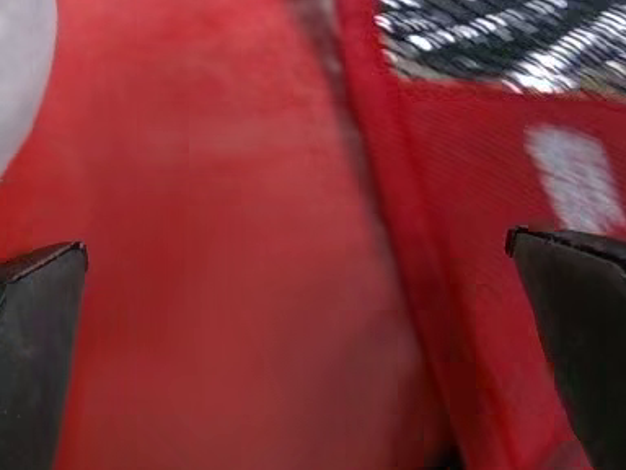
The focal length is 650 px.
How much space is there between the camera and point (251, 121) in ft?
0.45

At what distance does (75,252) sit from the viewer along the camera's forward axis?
0.10 meters

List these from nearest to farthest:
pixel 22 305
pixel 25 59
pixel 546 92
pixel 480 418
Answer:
pixel 22 305
pixel 25 59
pixel 480 418
pixel 546 92

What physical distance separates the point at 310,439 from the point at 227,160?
5.6 cm

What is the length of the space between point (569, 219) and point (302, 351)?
66 millimetres

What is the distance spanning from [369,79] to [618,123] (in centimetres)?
6.1

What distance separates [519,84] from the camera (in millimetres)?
153

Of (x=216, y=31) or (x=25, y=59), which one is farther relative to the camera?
(x=216, y=31)

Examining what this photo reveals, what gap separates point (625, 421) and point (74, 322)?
2.86 inches

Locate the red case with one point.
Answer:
[207, 212]

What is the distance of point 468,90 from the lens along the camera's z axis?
5.85 inches

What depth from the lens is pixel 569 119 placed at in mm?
153

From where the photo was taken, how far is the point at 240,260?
0.403 feet

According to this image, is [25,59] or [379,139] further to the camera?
[379,139]

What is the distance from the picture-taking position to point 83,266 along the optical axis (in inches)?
3.90

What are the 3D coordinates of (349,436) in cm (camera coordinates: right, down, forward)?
(0.6, 3.4, 11.5)

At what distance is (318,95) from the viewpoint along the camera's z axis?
0.14 metres

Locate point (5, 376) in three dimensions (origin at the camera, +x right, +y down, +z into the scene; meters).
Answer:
(-0.034, 0.016, 0.068)
